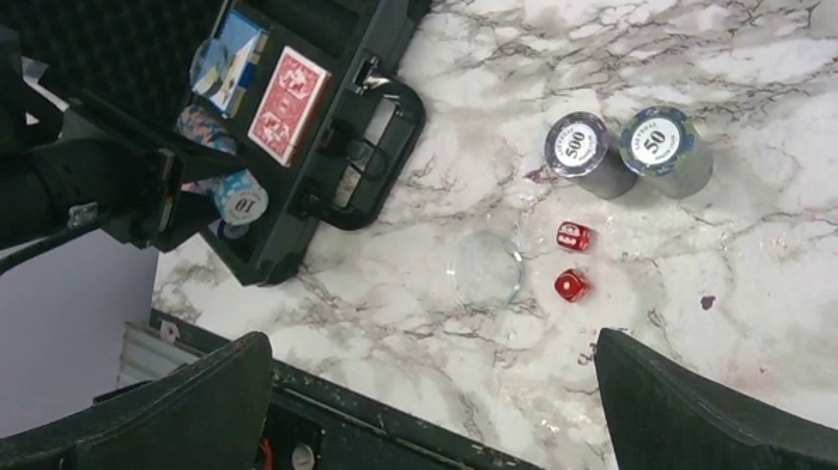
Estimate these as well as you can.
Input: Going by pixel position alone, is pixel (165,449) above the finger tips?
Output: No.
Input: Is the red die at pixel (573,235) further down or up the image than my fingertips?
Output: In the image, the red die at pixel (573,235) appears further up.
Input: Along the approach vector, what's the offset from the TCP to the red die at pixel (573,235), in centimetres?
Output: I'd say 18.2 centimetres.
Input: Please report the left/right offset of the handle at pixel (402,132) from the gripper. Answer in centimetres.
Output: 3.7 centimetres left to line up with the handle at pixel (402,132).
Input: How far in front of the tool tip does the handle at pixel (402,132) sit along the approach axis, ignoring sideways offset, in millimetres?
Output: The handle at pixel (402,132) is 312 millimetres ahead.
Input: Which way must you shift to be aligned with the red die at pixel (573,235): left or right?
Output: The red die at pixel (573,235)? right.
